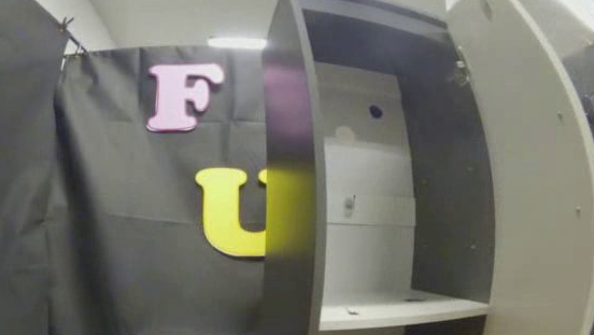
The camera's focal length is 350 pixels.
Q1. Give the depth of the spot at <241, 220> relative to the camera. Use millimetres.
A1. 1052 millimetres.

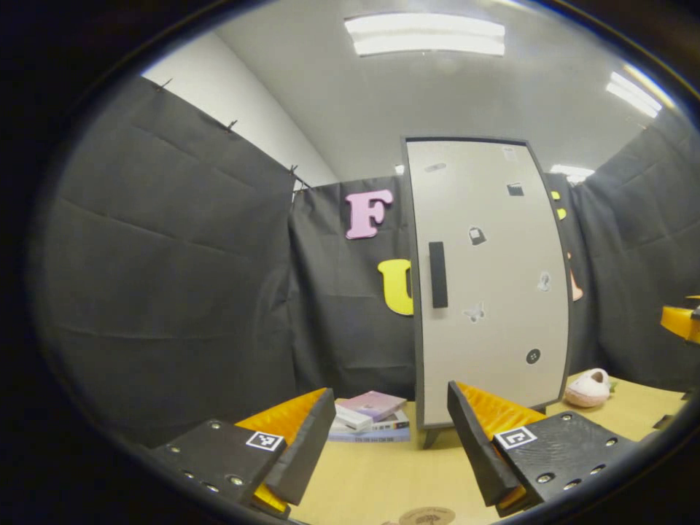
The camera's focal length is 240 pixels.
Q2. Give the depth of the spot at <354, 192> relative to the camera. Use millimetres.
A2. 1412 millimetres.

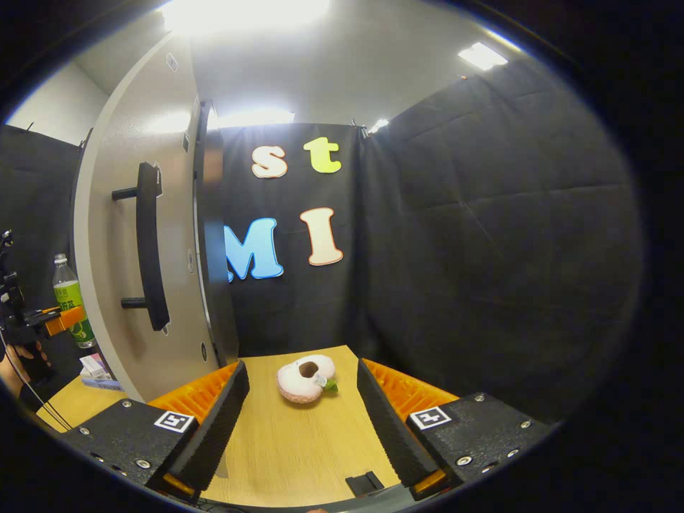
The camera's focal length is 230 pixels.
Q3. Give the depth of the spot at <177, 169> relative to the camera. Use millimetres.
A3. 254 millimetres.

